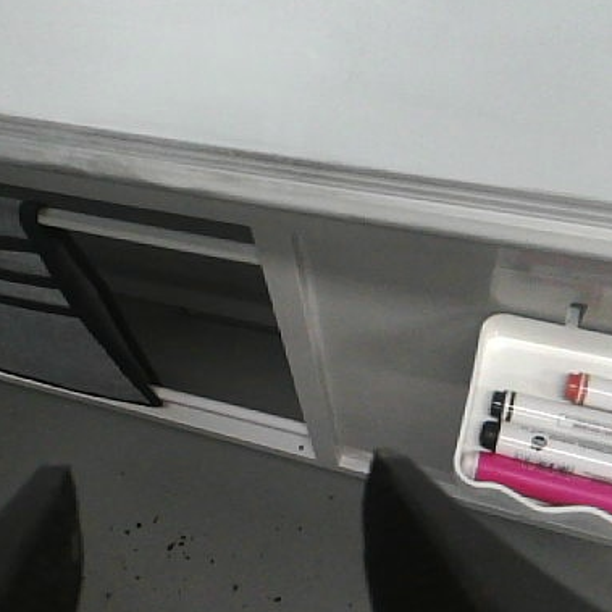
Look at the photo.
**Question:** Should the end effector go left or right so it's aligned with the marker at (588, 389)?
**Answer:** Right.

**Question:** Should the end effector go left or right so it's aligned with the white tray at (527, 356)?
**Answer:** Right.

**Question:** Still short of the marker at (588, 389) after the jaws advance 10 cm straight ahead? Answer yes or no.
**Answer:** Yes.

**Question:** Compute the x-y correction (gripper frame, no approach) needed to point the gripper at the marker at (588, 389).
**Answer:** 17.1 cm right / 9.7 cm down.

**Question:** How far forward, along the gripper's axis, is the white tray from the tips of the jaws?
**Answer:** 24.5 cm.

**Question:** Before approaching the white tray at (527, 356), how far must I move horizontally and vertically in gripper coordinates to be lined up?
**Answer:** 14.8 cm right / 8.8 cm down.

